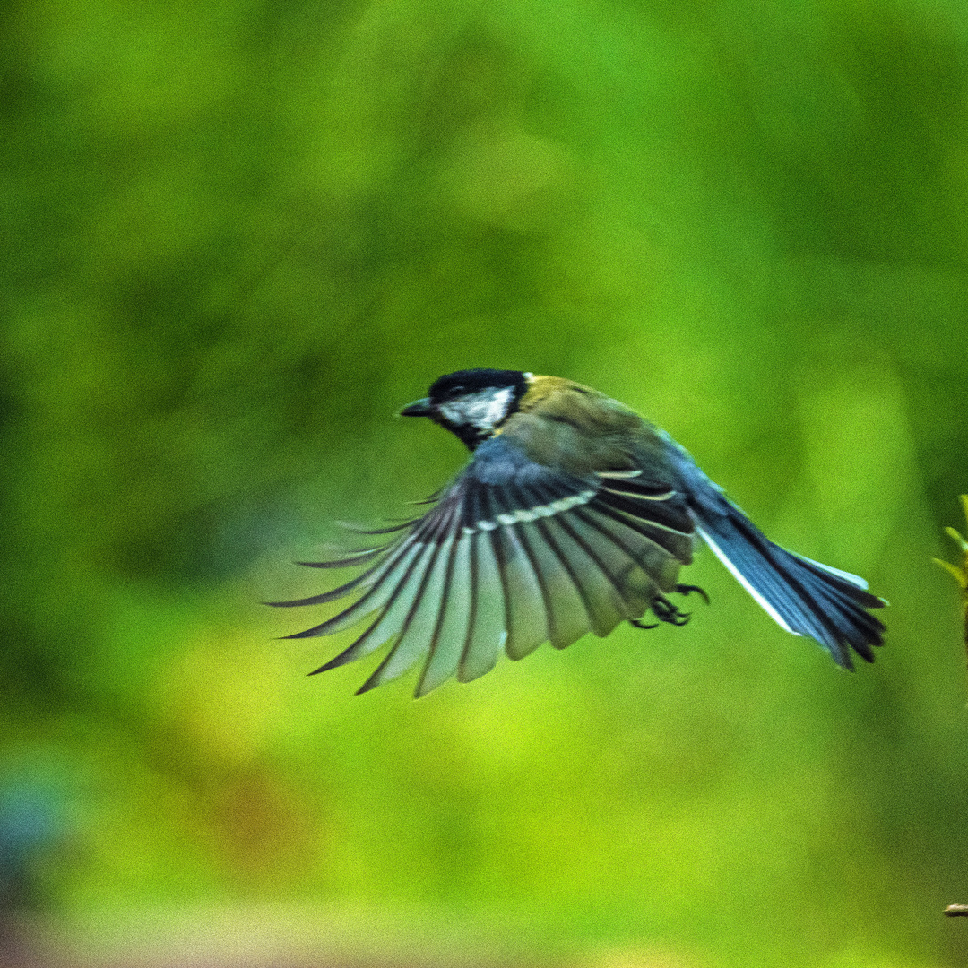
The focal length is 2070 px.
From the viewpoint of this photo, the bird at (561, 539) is 20.3 in away.
